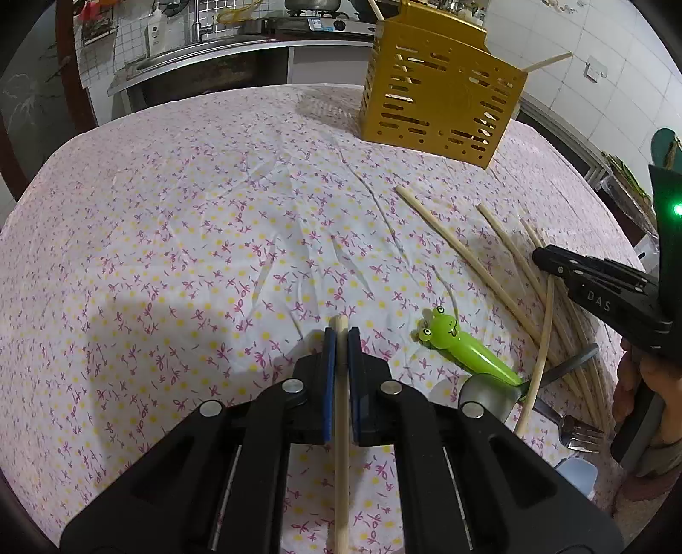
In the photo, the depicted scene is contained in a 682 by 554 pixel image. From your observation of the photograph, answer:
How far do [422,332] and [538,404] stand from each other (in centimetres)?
9.9

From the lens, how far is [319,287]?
0.474ft

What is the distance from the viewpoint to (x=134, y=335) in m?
0.11

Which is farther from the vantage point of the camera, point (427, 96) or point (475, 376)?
point (427, 96)

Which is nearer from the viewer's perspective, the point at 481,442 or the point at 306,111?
the point at 481,442

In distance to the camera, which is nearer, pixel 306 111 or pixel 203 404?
pixel 203 404

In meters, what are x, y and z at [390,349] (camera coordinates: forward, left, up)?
(0.130, -0.025, -0.040)

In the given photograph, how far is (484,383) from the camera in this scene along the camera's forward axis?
11.2cm

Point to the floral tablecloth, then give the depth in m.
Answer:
(192, 235), 0.152 m

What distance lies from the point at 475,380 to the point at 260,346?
0.361 feet

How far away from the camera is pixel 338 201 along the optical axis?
7.23 inches

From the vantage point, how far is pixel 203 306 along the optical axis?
0.13 metres

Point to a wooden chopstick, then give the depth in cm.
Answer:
(341, 448), 9.6 cm

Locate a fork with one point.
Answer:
(576,430)

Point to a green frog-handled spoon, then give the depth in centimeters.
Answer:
(464,350), 12.3 centimeters

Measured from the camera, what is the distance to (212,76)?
2.061ft

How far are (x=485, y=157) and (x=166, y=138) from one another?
357 mm

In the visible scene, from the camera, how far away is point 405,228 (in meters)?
0.18

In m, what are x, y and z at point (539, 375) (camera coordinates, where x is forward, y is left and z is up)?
(0.113, -0.117, -0.061)

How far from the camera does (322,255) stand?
15.6 centimetres

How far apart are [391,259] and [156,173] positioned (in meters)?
0.21

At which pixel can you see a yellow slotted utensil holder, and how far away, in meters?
[439, 98], 0.198 meters
